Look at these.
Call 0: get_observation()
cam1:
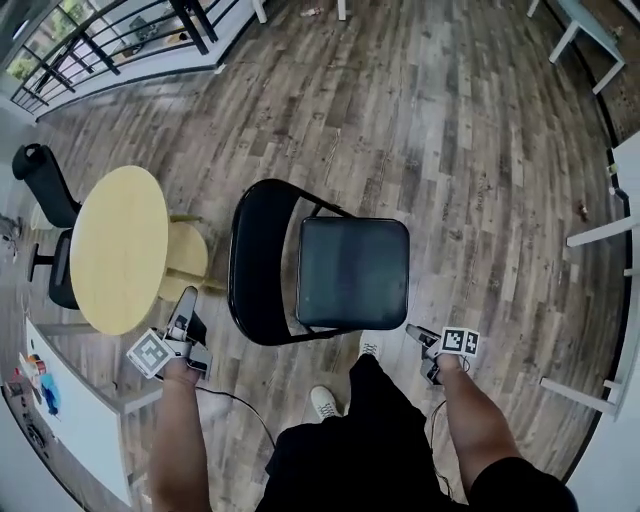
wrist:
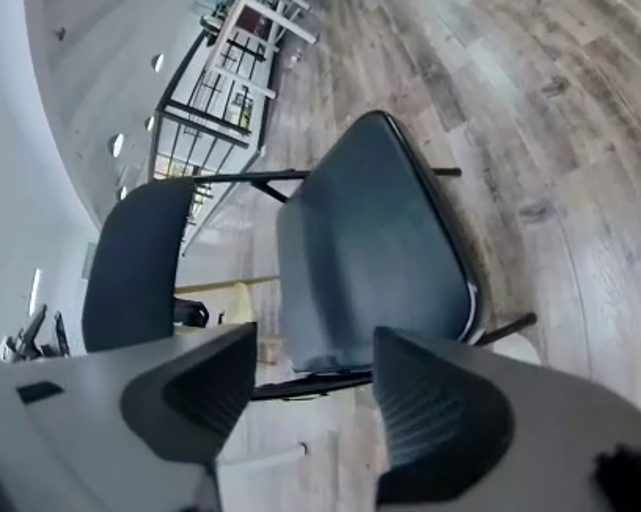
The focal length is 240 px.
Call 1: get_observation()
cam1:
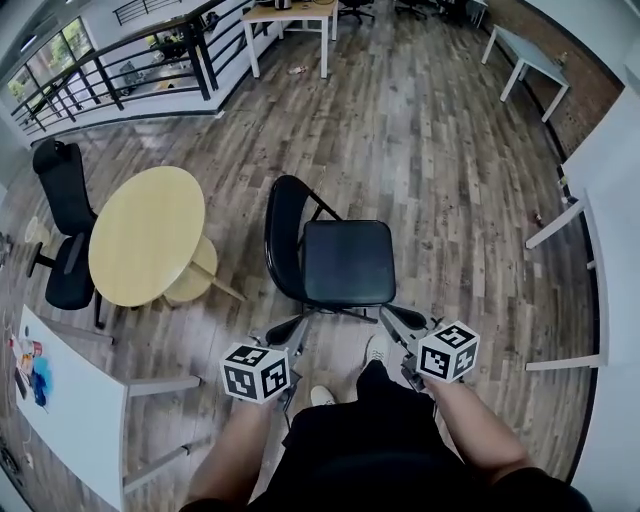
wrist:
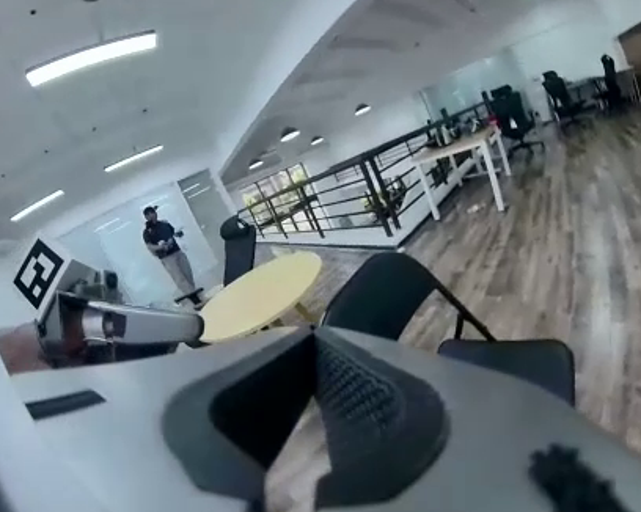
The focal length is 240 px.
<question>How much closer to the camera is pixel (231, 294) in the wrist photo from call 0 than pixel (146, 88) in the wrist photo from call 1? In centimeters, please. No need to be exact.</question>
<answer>159</answer>
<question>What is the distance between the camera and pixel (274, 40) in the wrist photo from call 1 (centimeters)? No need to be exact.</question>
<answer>191</answer>
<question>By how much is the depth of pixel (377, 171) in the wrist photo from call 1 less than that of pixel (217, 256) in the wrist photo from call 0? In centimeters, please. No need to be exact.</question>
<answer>41</answer>
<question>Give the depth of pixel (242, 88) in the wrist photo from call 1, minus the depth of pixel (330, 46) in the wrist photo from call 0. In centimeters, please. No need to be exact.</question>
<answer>157</answer>
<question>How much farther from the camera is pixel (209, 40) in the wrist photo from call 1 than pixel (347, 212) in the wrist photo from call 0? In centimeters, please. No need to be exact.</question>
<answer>191</answer>
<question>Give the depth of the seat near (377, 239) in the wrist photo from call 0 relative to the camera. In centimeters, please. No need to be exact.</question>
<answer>32</answer>
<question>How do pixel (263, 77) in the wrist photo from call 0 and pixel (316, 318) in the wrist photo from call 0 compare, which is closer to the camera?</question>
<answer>pixel (316, 318) in the wrist photo from call 0</answer>
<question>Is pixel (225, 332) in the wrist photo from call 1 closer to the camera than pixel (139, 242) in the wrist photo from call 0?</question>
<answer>No</answer>
